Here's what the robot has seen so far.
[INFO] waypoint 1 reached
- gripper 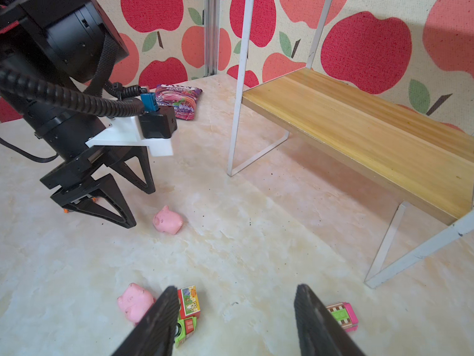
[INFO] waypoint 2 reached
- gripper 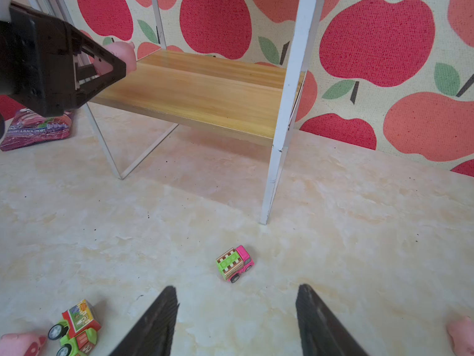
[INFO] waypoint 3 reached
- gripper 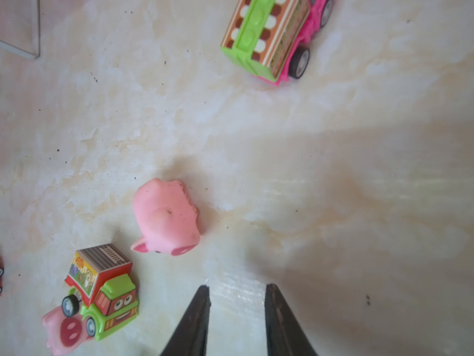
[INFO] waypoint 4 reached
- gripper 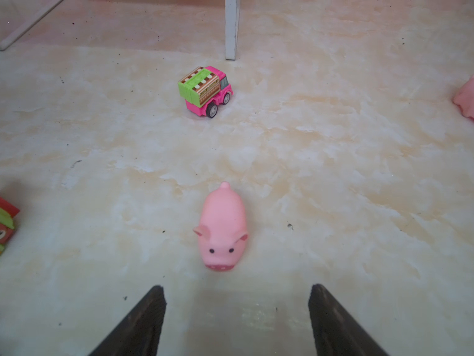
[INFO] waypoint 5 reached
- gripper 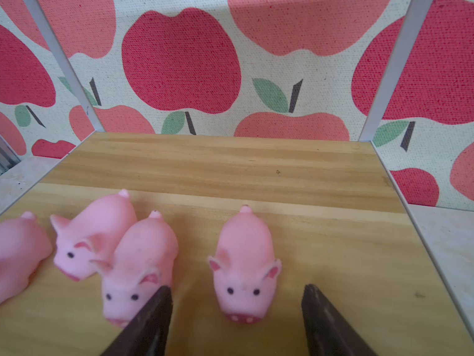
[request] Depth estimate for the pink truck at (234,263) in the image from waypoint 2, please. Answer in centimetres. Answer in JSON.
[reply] {"answer_cm": 26.4}
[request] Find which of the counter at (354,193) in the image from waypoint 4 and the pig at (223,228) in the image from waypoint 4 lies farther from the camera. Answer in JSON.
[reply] {"answer": "counter"}
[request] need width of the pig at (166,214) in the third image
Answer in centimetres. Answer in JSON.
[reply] {"answer_cm": 3.5}
